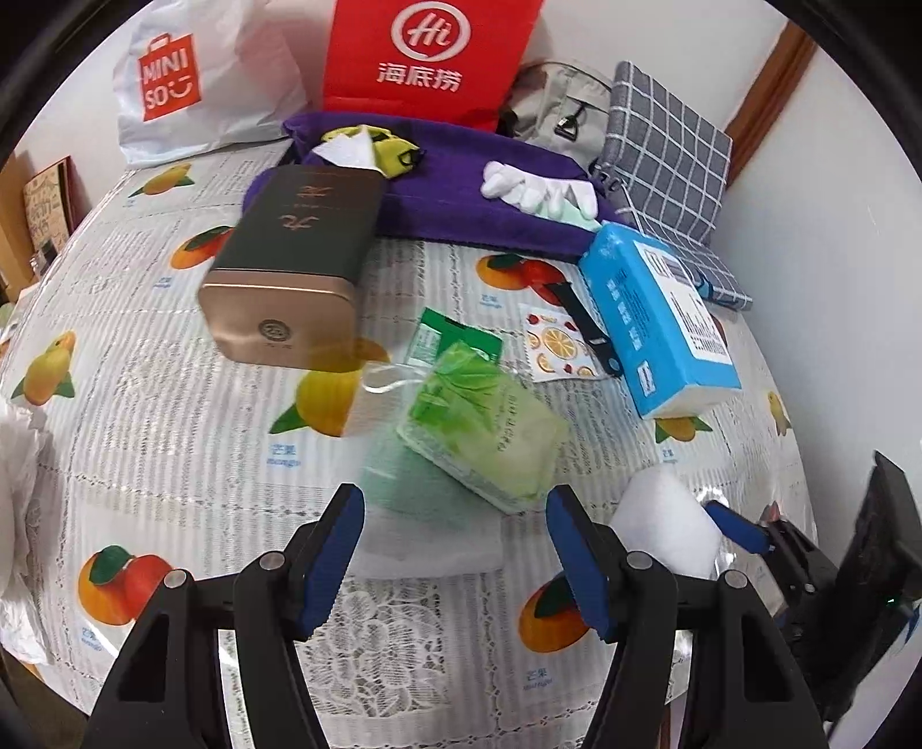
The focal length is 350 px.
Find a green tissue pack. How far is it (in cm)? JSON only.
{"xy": [472, 419], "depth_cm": 15.5}
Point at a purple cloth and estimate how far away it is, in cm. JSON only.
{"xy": [437, 201], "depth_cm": 22.9}
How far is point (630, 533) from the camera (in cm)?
17.6
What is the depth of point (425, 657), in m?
0.132
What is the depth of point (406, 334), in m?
0.213
